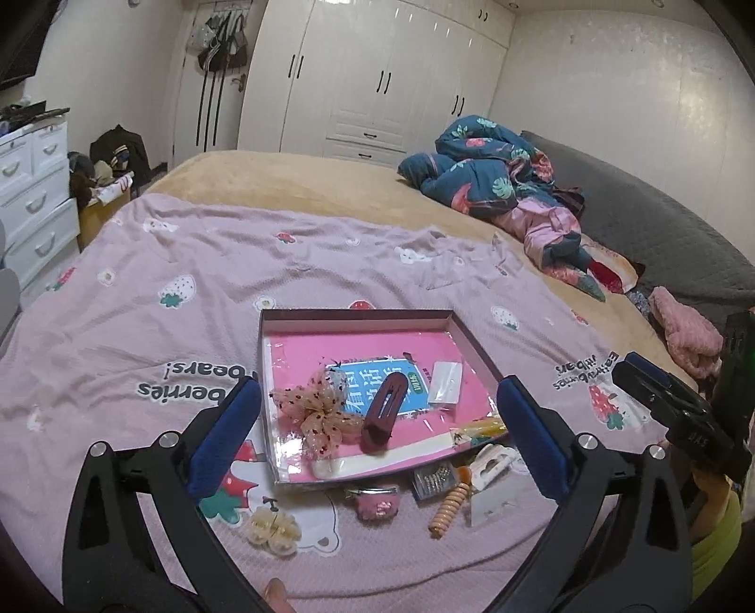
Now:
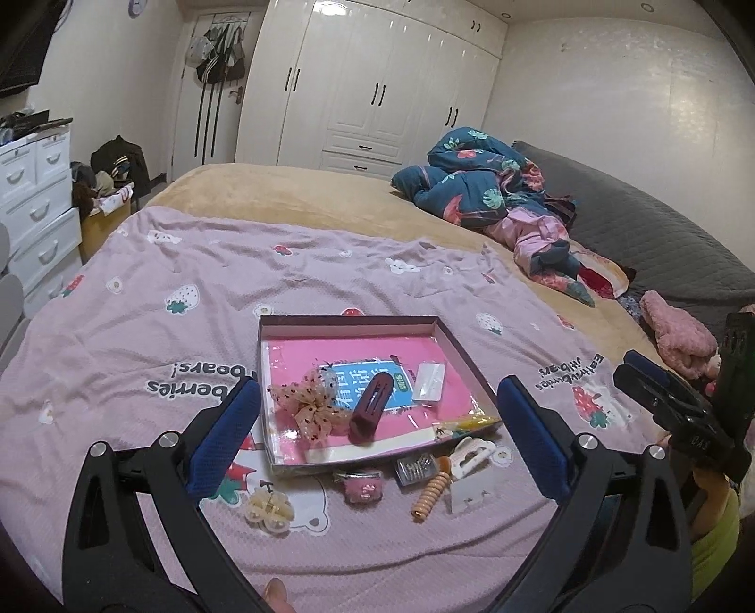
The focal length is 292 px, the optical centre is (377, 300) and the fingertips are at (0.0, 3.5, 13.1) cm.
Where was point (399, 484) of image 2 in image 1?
[416, 498]
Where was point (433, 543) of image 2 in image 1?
[452, 560]
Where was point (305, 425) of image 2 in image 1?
[313, 436]
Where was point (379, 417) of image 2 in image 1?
[392, 423]
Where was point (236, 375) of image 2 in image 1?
[234, 376]
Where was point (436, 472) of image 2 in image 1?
[455, 484]
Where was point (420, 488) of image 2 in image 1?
[438, 501]
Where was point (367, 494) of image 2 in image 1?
[382, 511]
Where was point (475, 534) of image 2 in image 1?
[496, 548]
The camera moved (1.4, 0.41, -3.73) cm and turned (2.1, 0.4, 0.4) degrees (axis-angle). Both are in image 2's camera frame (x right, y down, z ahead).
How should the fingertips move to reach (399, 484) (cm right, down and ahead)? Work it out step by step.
In image 1: (416, 498)
Lens distortion: too large to triangulate
Depth ≈ 26.8 cm
Right of the camera ≈ 2.4 cm
Down from the camera ≈ 19.9 cm
From the fingertips = (right, down, depth) - fingertips = (2.4, 19.9, 26.8) - (0.0, 3.5, 13.1) = (2.4, 16.4, 13.7) cm
Between the fingers? no
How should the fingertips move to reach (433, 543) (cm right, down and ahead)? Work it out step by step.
In image 1: (452, 560)
Lens distortion: too large to triangulate
Depth ≈ 21.1 cm
Right of the camera ≈ 5.6 cm
Down from the camera ≈ 24.3 cm
From the fingertips = (right, down, depth) - fingertips = (5.6, 24.3, 21.1) - (0.0, 3.5, 13.1) = (5.6, 20.8, 8.0) cm
Between the fingers? no
